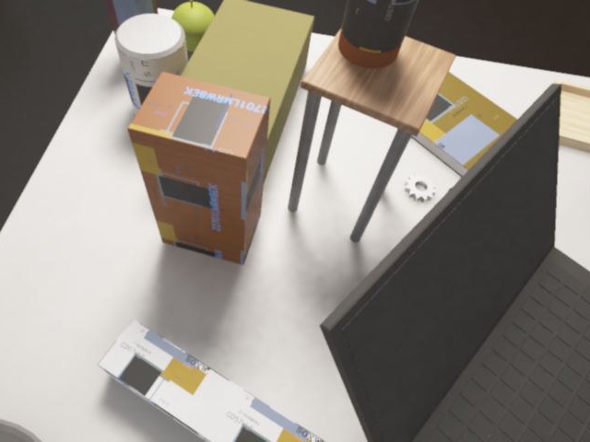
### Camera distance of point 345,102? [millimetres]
339

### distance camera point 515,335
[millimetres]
441

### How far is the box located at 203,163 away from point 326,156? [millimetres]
228

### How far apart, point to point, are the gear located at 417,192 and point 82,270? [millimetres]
374

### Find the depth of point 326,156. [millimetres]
527

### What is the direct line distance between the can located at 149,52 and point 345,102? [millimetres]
233

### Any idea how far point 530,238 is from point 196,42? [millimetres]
462

